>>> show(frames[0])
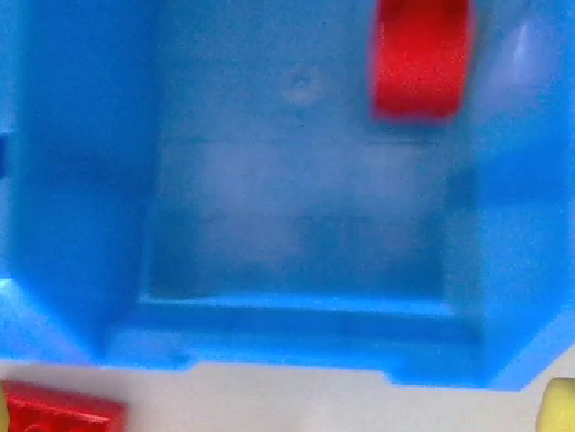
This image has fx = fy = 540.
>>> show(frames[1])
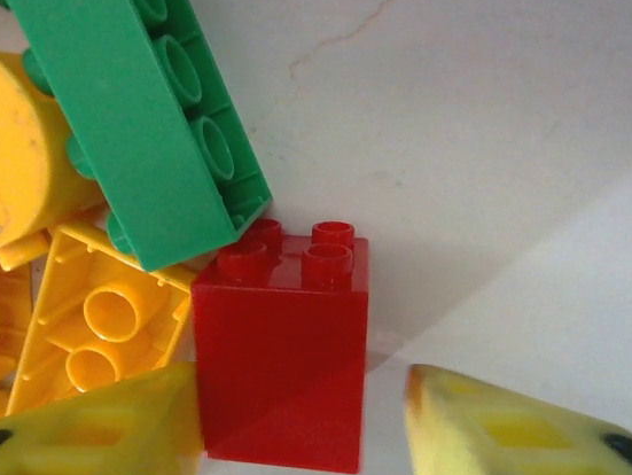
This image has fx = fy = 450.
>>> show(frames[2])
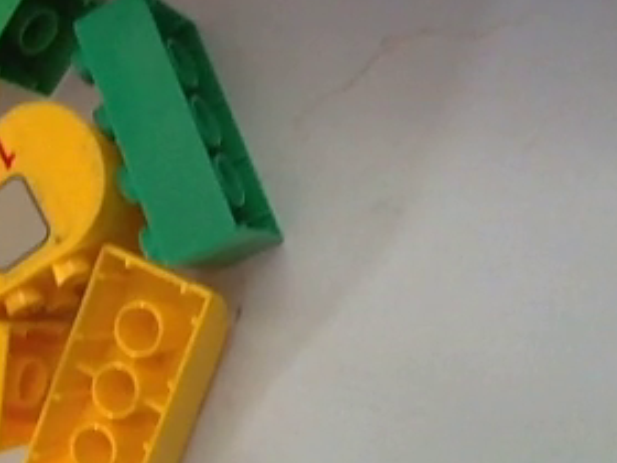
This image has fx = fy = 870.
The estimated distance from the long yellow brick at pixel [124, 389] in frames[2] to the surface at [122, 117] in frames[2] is 6.6cm.
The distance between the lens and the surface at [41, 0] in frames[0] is 14.1cm.
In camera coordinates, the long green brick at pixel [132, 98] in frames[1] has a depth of 7.0cm.
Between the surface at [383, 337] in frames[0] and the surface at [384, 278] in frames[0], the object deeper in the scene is the surface at [384, 278] in frames[0].
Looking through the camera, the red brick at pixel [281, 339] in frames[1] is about 8.2cm away.
